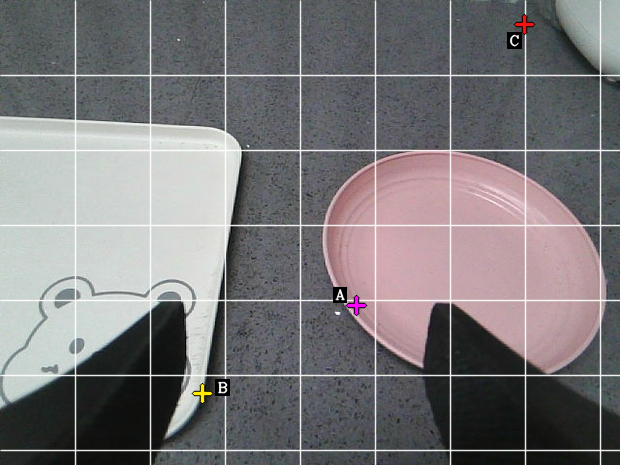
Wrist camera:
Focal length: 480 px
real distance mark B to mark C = 58 cm
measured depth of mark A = 32 cm
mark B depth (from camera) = 30 cm
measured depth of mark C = 61 cm
